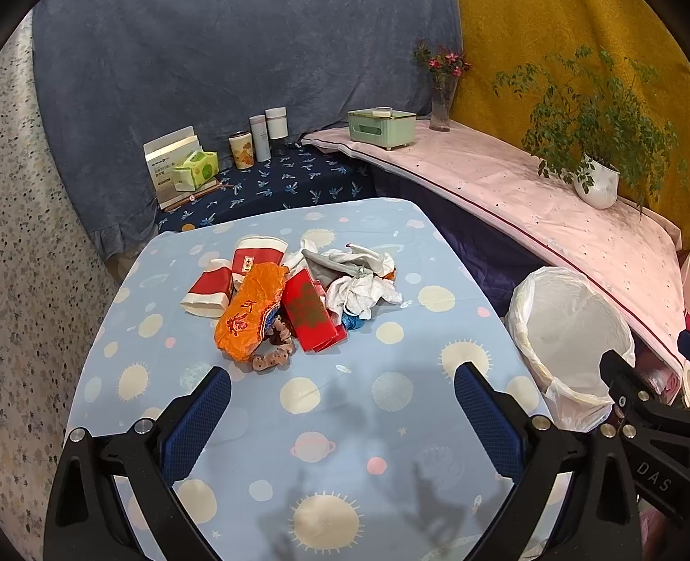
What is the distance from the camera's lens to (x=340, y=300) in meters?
0.333

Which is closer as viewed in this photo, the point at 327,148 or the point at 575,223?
the point at 575,223

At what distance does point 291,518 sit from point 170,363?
0.255 meters

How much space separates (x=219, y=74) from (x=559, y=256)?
1125 millimetres

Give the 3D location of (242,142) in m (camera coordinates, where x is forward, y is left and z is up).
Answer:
(0.873, 0.372, 0.505)

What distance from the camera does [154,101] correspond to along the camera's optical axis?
0.628 meters

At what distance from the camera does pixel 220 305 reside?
1.132ft

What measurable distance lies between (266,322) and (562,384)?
0.364 meters

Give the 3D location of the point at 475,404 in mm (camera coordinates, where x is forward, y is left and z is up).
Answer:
(88, -49, -46)

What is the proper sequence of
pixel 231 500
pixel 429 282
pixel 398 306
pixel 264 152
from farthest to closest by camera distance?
pixel 264 152, pixel 429 282, pixel 398 306, pixel 231 500

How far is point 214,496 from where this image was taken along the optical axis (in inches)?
7.55

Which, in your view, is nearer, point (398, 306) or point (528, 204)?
point (398, 306)

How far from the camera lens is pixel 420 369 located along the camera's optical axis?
29.9 cm

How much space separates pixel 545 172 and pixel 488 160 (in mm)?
203

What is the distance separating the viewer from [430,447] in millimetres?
231

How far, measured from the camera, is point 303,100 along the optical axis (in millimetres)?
941

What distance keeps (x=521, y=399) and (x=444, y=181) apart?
19.88 inches

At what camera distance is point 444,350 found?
31.4cm

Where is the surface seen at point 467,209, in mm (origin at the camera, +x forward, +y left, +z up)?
(551, -268, 157)

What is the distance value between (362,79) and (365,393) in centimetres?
120.3

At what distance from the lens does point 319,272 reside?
0.375 metres

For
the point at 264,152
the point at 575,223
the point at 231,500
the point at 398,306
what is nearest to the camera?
the point at 231,500

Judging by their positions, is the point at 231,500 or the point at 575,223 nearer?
the point at 231,500
